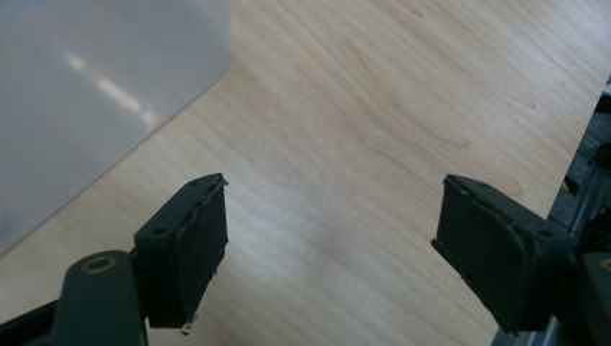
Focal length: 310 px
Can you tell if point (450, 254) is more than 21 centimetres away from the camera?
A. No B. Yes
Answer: A. No
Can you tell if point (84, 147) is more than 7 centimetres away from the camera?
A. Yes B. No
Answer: A. Yes
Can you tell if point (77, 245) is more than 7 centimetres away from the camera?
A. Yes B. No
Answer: A. Yes
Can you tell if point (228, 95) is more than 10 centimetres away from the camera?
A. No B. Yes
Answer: B. Yes
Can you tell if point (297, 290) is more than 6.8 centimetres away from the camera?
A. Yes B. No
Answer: A. Yes
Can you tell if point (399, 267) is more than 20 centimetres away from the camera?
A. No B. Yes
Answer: A. No
